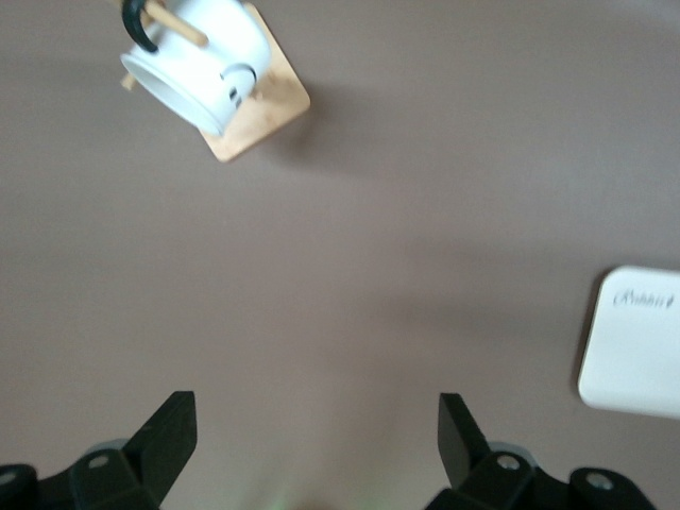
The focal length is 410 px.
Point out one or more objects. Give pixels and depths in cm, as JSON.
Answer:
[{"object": "white smiley cup", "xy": [207, 58], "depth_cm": 31.3}]

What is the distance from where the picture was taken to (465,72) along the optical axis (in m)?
0.577

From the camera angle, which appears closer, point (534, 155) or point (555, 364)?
point (534, 155)

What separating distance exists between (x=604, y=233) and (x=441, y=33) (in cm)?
37.4

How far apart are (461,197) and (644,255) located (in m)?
0.287

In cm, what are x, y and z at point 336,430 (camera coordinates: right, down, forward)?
(-1.2, 28.2, 67.6)

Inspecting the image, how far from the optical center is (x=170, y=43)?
30.6cm

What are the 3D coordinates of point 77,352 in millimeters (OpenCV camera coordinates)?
(-439, 153, 673)

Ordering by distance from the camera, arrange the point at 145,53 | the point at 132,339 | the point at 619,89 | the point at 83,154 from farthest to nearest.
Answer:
the point at 132,339
the point at 83,154
the point at 619,89
the point at 145,53

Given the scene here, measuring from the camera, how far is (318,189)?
0.613m

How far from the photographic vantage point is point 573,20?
0.559 m

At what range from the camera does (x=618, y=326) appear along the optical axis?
623 mm

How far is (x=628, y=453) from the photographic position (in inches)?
25.93

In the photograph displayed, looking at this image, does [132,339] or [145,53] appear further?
[132,339]

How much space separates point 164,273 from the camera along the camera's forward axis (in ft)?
2.115

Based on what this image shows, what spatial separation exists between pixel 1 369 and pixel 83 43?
542 millimetres

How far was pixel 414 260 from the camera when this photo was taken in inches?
24.57

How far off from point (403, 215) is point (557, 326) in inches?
11.60
